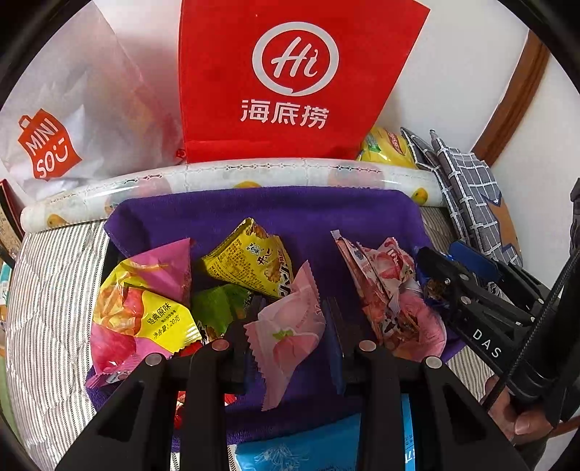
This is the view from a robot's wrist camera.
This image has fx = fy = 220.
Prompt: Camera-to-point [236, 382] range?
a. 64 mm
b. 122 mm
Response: a. 64 mm

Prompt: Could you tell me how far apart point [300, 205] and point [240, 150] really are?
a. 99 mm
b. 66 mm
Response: a. 99 mm

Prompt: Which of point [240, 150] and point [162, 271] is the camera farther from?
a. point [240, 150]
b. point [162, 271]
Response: a. point [240, 150]

